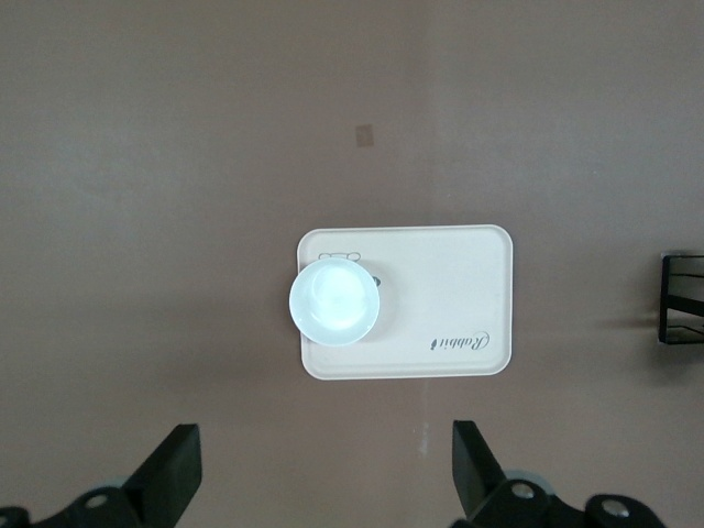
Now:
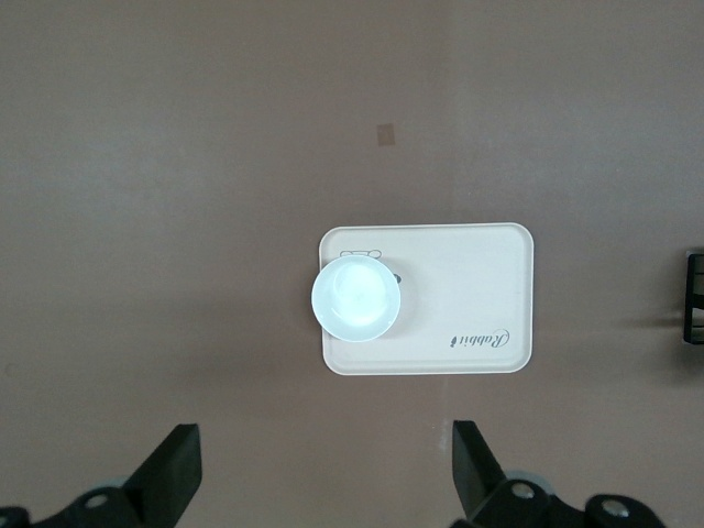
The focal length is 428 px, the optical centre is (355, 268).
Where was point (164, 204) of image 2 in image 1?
[137, 205]
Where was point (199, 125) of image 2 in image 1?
[173, 125]
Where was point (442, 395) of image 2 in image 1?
[423, 398]
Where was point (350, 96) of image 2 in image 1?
[328, 96]
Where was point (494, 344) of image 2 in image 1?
[474, 347]
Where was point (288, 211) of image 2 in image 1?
[265, 213]
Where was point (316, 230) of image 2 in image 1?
[294, 232]
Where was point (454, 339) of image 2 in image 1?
[435, 342]
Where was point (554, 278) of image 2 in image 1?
[534, 280]
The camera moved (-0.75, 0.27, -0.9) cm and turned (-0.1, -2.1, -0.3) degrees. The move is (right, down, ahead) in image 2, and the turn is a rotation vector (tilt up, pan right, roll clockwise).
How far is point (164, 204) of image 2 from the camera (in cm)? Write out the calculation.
Same point in image 1: (137, 205)
Lens distortion: small
Corrected for the turn = (137, 205) rotated by (0.1, 2.1, 0.3) degrees = (157, 204)
Parallax in x = 157 - 164 = -7 px, too small to triangulate
Depth by eye ~ 62.5 cm
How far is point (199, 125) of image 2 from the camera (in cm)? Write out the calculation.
Same point in image 1: (173, 125)
Lens distortion: small
Corrected for the turn = (173, 125) rotated by (0.1, 2.1, 0.3) degrees = (192, 125)
Parallax in x = 192 - 199 = -7 px, too small to triangulate
Depth by eye ~ 61.0 cm
